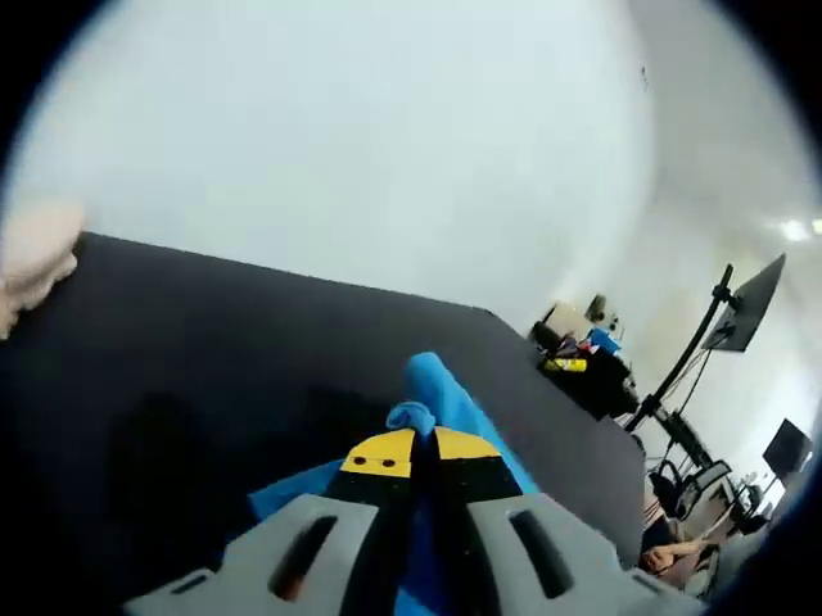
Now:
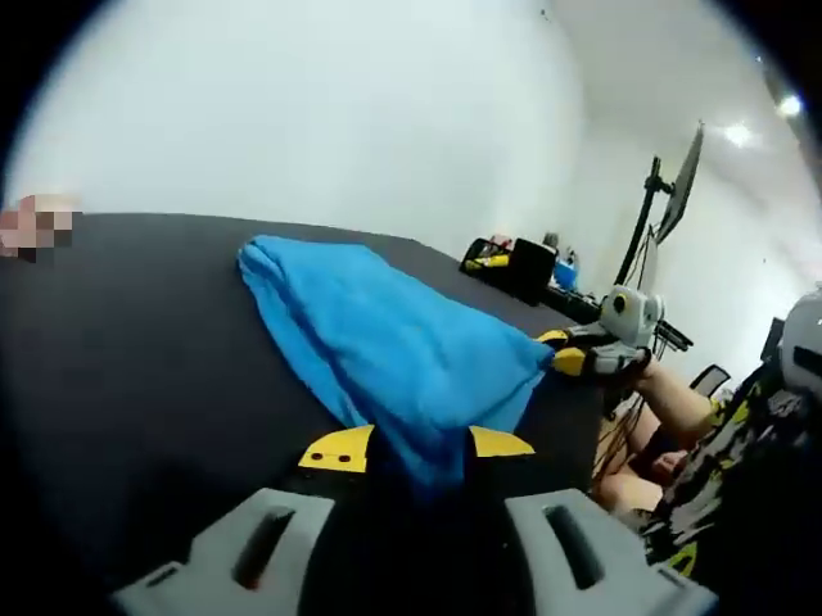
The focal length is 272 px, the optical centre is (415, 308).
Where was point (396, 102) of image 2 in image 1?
[511, 162]
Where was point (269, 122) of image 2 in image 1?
[369, 160]
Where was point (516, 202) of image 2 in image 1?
[582, 271]
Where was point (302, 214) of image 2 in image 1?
[386, 280]
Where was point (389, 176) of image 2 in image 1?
[484, 246]
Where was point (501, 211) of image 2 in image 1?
[567, 280]
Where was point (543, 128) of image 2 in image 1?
[622, 198]
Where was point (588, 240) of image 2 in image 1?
[634, 312]
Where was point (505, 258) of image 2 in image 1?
[583, 363]
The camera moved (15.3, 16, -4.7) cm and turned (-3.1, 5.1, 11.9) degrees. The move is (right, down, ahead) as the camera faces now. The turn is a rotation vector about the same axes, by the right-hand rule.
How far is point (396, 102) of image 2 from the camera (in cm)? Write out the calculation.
In image 1: (511, 162)
Lens distortion: too large to triangulate
Depth: about 58.8 cm
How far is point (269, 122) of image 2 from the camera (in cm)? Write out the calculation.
In image 1: (369, 160)
Lens distortion: too large to triangulate
Depth: about 41.1 cm
